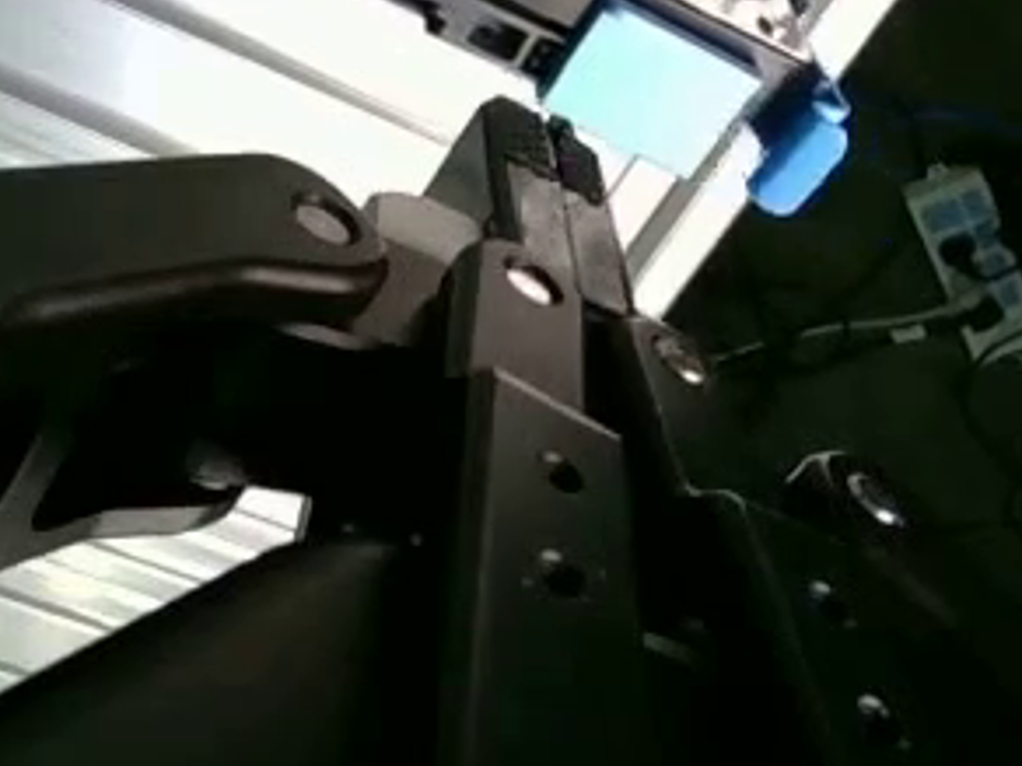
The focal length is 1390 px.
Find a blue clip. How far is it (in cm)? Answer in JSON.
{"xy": [799, 127], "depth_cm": 19.9}
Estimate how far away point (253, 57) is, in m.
0.375
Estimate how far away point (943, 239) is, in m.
1.370
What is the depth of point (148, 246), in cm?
9.9
